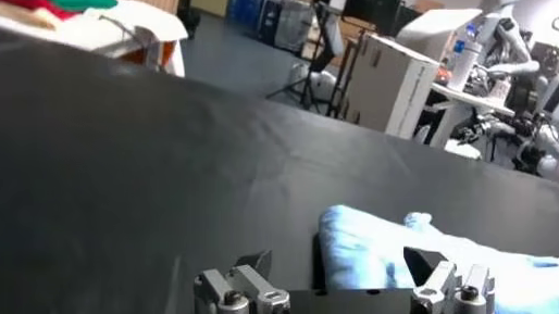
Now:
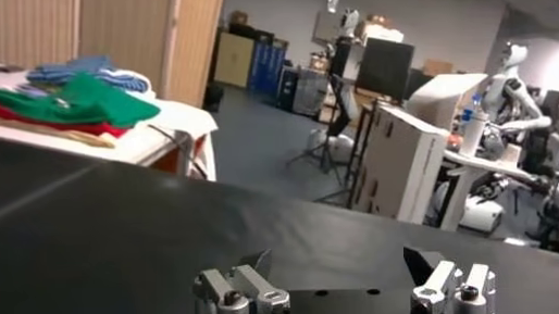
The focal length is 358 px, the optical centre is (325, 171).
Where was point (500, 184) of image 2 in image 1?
[483, 126]
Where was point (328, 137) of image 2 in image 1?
[311, 72]
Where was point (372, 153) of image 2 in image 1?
[356, 85]
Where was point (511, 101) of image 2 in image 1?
[502, 43]
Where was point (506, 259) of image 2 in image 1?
[495, 180]
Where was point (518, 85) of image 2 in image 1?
[511, 25]
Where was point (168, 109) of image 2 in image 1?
[127, 4]
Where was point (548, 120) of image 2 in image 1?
[536, 64]
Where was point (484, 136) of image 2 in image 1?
[471, 78]
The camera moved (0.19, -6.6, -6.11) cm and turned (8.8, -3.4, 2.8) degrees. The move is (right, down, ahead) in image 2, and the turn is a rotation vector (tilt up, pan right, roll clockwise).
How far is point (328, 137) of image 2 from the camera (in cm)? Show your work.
Match in image 1: (311, 72)
Lens distortion: small
With the camera's turn undone = (311, 72) rotated by (-8.8, 3.4, -2.8) degrees = (329, 130)
Parallax in y = 130 − 137 = -7 px, too small to triangulate
Depth by eye ≈ 363.7 cm
